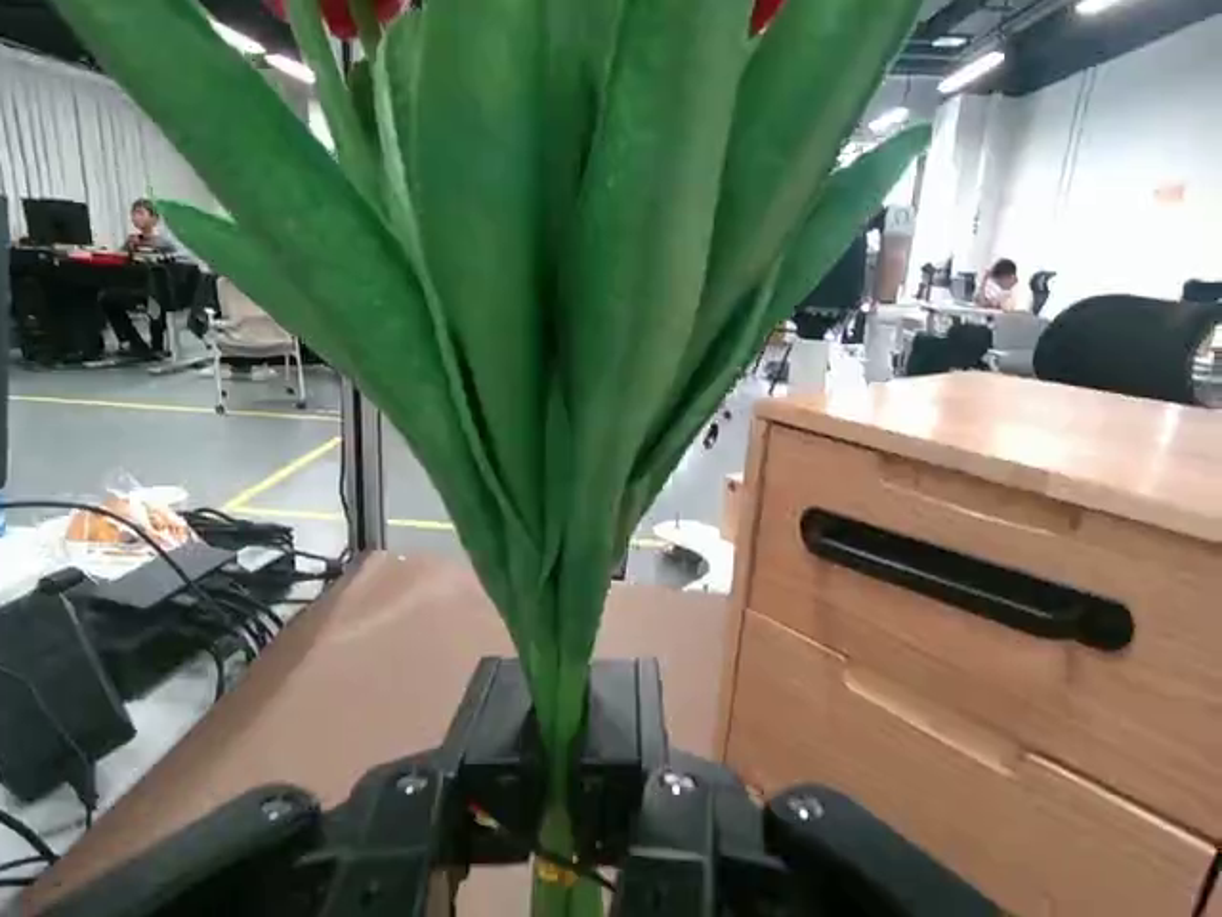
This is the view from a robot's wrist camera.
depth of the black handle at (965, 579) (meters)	0.416
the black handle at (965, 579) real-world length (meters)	0.196
